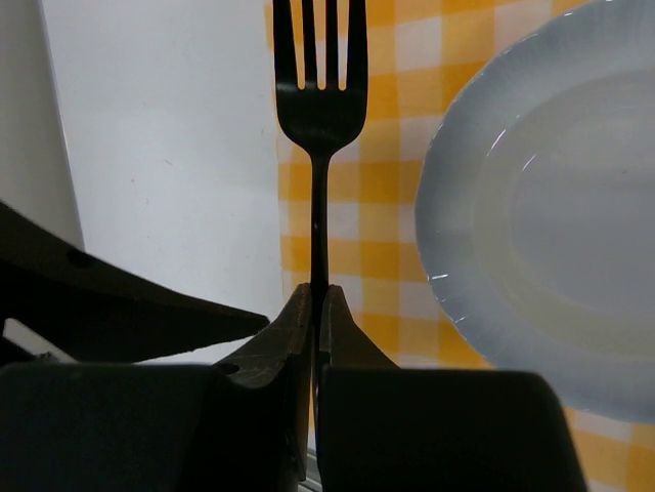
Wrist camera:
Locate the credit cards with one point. Not in this picture.
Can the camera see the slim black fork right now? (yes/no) Yes.
